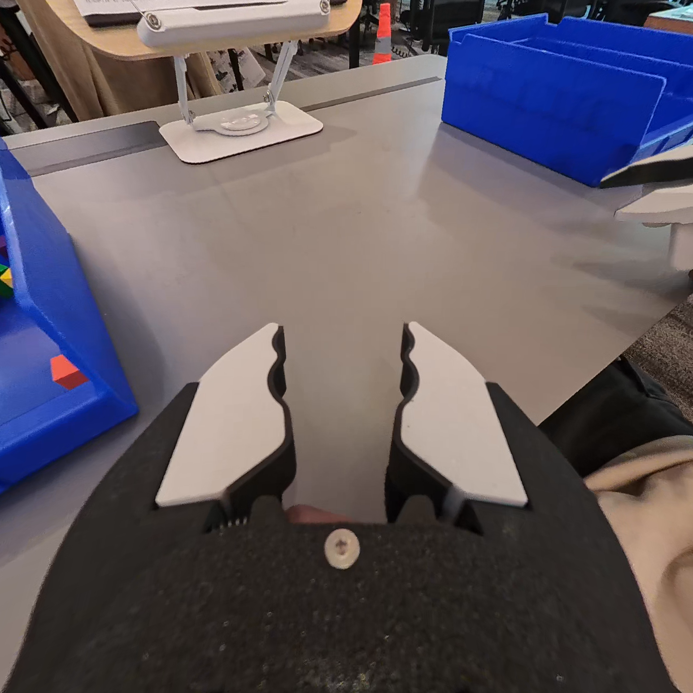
### camera to the white stand seen at 240,127 distance pls
Give it in inches.
Around 17.3 inches

### Estimate depth: the surface at 417,4. Give it in inches.
Around 89.2 inches

### Range to the grey bench seen at 337,232, in inches?
Around 12.1 inches

### is the surface at 550,443 closer than 1 inch to the camera
Write 1 for yes and 0 for no.
0

### hey which is further back, the surface at 513,41 or the surface at 125,285
The surface at 513,41

### Looking at this photo, what's the depth of the surface at 606,108, in inches?
Around 11.9 inches

